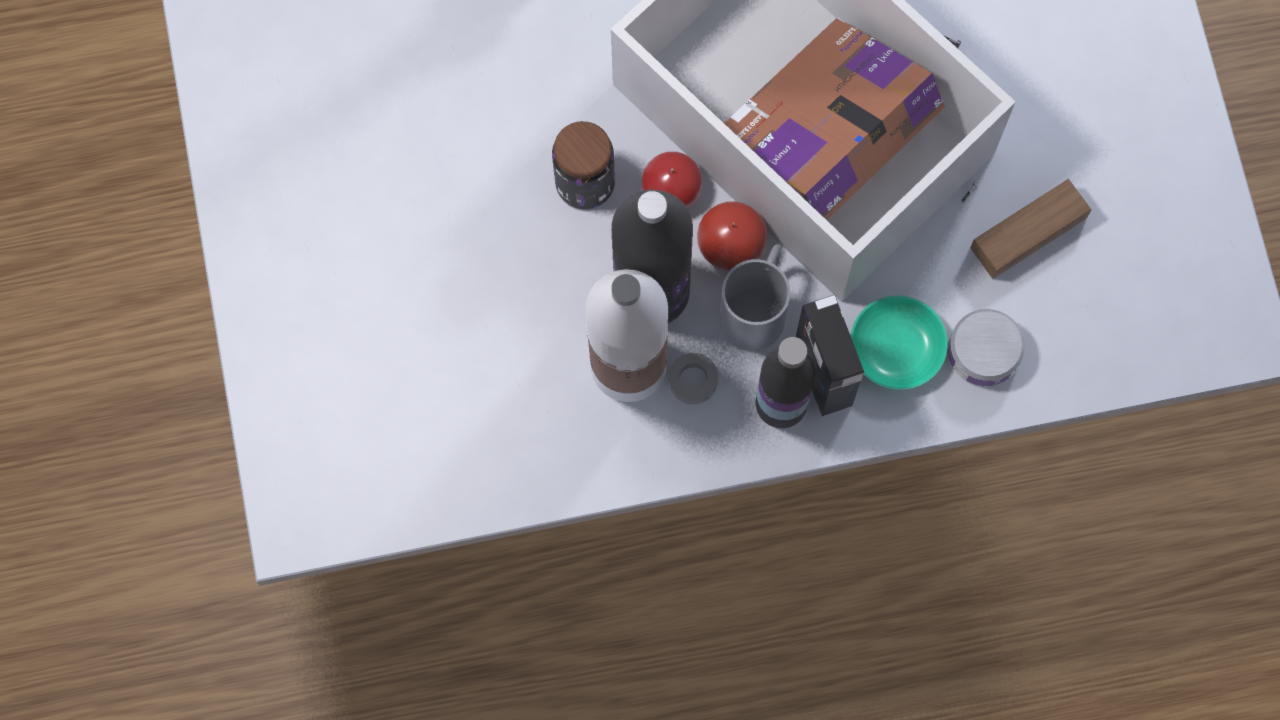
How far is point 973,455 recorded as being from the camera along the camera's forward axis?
342.7 cm

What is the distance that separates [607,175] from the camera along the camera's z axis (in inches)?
107.61

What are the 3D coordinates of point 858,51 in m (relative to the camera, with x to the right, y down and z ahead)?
(0.253, -0.358, 2.771)

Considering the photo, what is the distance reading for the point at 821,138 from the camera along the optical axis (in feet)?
8.907

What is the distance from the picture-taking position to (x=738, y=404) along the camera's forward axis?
275.2 centimetres

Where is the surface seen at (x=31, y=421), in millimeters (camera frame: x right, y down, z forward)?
(-877, 89, 3447)

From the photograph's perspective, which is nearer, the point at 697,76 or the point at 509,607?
the point at 697,76

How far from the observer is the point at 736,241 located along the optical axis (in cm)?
272.7

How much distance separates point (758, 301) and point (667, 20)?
345 millimetres

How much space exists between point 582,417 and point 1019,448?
0.916 meters

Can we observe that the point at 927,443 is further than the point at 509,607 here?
No

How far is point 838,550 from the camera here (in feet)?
11.130

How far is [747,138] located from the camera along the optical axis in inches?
108.43

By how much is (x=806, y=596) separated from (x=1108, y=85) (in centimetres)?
90.4

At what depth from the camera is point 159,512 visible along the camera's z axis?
3.411 meters

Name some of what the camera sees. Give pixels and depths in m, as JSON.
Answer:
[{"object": "bottle", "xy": [627, 334], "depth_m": 2.512}, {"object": "jar", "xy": [583, 165], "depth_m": 2.701}]

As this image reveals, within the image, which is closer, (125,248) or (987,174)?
(987,174)

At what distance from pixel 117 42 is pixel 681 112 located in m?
1.229
